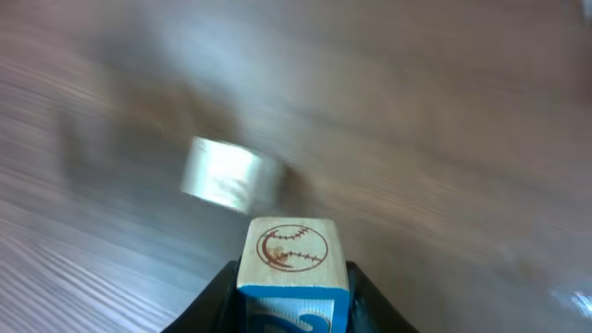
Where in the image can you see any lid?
I don't see the lid anywhere in the frame.
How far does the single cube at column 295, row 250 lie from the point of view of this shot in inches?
3.4 in.
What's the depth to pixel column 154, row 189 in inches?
8.8 in.
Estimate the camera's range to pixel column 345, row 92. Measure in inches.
7.9 in.
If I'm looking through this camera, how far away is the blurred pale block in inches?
6.1 in.
